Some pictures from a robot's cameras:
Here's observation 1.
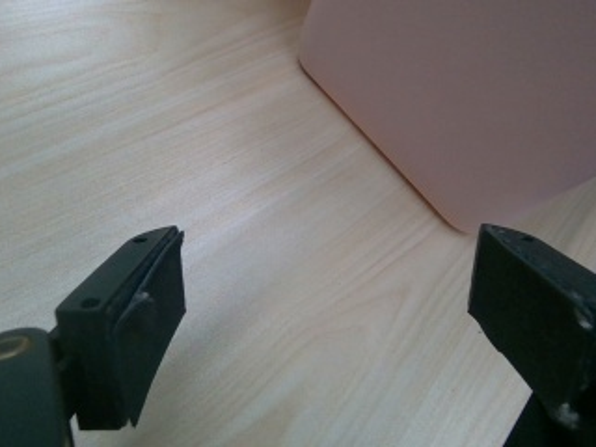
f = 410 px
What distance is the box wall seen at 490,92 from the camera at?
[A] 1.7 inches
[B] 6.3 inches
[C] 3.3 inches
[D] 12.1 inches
B
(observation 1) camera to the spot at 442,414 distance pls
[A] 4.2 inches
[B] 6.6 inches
B
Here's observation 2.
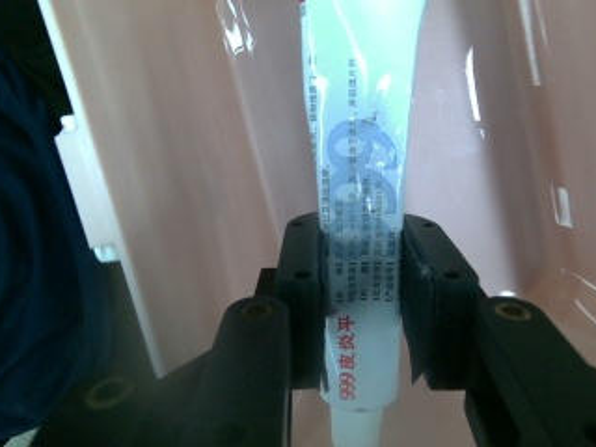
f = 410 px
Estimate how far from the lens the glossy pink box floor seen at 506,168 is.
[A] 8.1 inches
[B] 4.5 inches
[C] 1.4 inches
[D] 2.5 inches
A
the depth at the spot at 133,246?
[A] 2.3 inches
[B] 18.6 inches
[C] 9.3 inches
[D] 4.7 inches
D
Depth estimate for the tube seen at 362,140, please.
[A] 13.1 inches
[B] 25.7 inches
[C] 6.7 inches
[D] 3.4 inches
D
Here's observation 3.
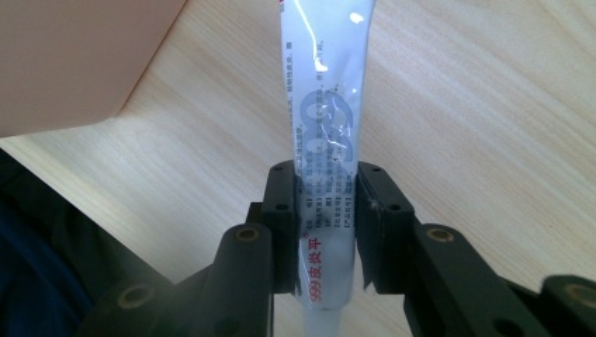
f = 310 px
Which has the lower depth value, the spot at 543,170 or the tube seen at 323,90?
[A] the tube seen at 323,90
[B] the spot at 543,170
A
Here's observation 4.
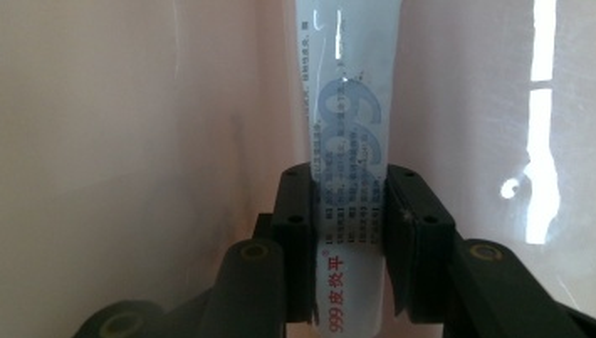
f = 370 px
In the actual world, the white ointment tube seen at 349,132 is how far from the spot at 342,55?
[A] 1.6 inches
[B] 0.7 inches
B
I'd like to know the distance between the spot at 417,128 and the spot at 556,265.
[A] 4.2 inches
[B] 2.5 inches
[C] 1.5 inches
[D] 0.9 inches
B
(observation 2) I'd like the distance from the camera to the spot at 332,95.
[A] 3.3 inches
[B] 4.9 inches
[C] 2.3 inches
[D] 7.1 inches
A
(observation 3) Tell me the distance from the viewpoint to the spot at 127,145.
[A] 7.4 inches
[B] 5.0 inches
A
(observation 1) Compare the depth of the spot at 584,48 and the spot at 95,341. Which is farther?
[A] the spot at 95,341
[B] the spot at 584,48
B
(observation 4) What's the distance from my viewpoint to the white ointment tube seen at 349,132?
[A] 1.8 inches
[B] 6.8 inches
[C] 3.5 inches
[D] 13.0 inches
C
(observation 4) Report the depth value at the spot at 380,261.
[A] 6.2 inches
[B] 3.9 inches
B
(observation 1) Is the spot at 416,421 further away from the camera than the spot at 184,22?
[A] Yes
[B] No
B
